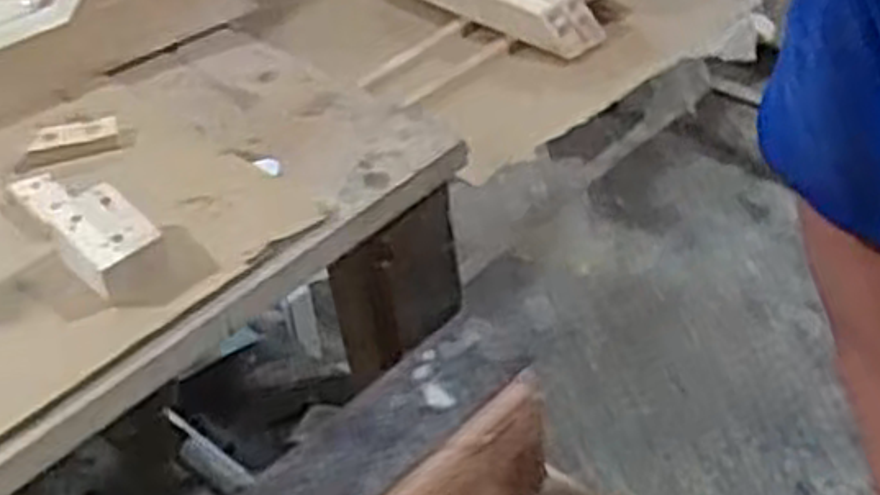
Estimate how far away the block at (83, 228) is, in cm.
61.2
